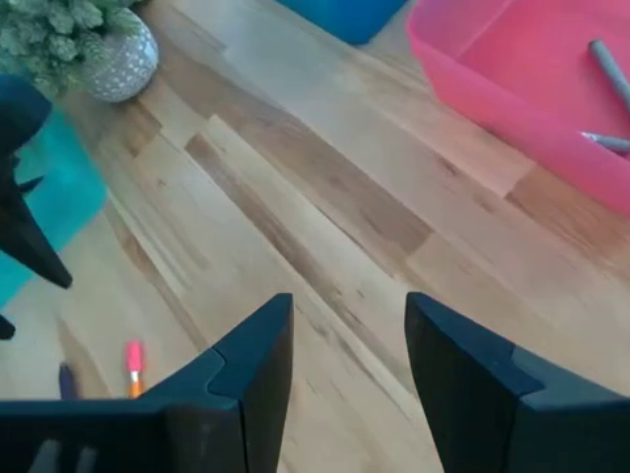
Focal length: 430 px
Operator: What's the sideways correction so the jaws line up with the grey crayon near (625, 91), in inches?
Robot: right: 7.2 in
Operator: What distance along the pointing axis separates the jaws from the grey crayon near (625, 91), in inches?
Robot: 7.2 in
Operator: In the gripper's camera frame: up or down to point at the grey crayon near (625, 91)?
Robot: up
